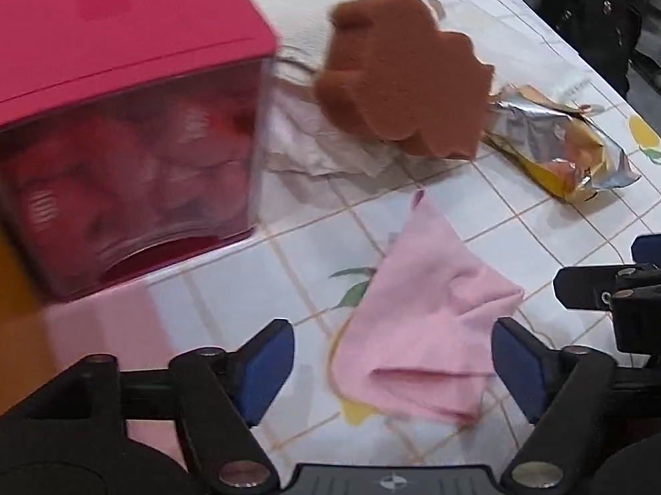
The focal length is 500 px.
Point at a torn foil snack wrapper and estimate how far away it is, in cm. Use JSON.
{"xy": [559, 148], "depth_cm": 31.4}
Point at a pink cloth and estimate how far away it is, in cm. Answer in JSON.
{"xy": [414, 350], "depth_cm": 22.5}
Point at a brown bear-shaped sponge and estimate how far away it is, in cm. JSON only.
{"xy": [403, 81], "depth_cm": 24.5}
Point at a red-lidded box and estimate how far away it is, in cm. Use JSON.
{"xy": [116, 69], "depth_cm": 13.8}
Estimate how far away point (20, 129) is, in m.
0.126
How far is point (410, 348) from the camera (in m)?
0.226
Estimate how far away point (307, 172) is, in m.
0.273
